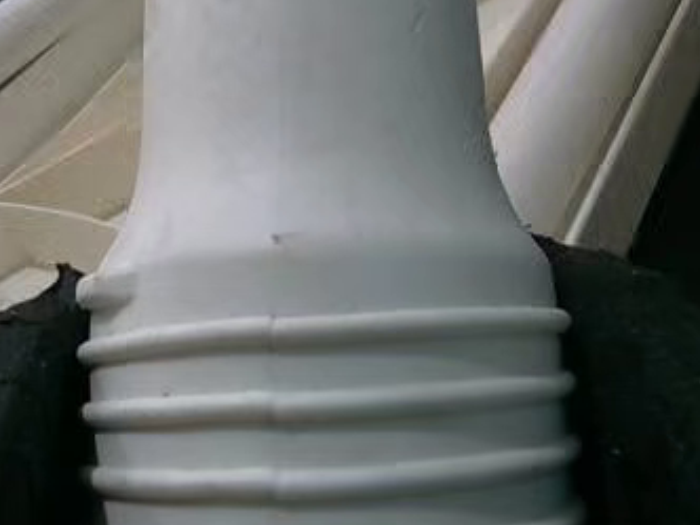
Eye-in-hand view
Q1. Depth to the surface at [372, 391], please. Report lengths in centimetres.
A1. The depth is 6.8 centimetres.

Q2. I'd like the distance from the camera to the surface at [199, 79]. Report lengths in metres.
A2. 0.081 metres.

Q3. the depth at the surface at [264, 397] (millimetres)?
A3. Roughly 67 millimetres.

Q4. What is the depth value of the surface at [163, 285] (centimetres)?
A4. The camera is 7.4 centimetres from the surface at [163, 285].

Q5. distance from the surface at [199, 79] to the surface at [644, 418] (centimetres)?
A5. Best guess: 4.9 centimetres.

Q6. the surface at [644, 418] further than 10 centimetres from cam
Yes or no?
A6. No.

